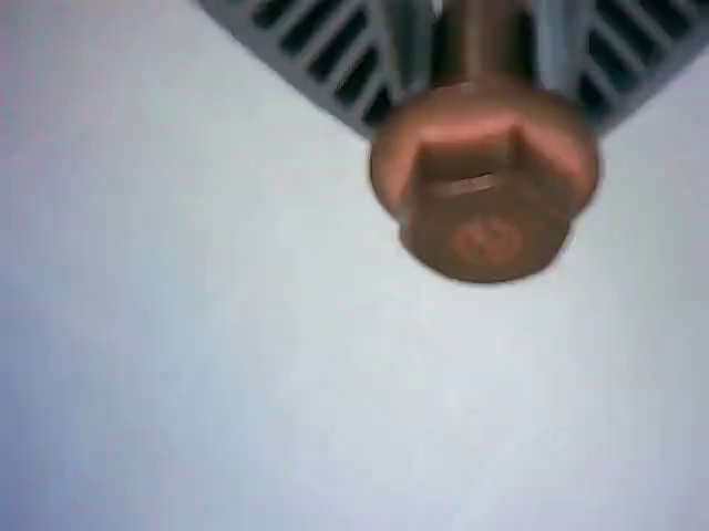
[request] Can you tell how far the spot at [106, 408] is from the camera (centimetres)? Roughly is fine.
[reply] Its depth is about 33 cm.
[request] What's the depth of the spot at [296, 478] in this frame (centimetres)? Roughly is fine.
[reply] Roughly 30 cm from the viewpoint.
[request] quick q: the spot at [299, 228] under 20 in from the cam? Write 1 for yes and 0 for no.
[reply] 1
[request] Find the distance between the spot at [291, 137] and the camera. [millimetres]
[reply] 262 mm or so.
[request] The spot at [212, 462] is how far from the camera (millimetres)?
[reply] Looks like 311 mm.
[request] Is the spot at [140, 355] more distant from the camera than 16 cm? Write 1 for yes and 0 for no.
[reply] 1
